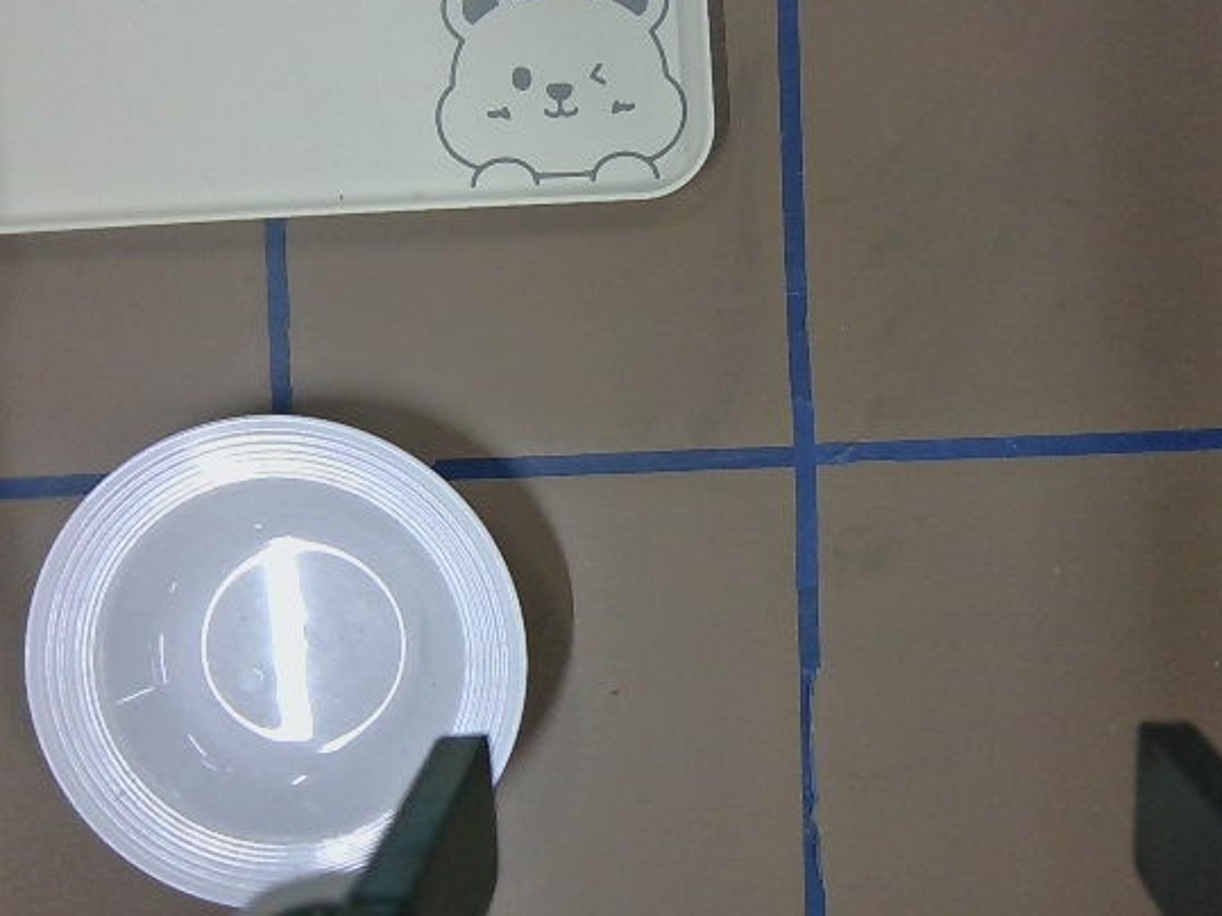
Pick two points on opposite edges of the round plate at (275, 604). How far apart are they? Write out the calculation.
Physical size ≈ 21.9 cm
Opposite edges: (63, 784), (470, 513)
Apparent size = √((470 − 63)² + (784 − 513)²) = 489 px
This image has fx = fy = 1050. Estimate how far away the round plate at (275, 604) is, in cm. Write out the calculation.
Distance = focal length × physical size / apparent size = 1050 × 21.9 / 489 = 47.0 cm
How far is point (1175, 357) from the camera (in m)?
0.50
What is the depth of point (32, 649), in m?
0.46
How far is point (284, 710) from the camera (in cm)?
49.4
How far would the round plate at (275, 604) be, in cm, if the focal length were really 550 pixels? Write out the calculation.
Distance = focal length × physical size / apparent size = 550 × 21.9 / 489 = 24.6 cm
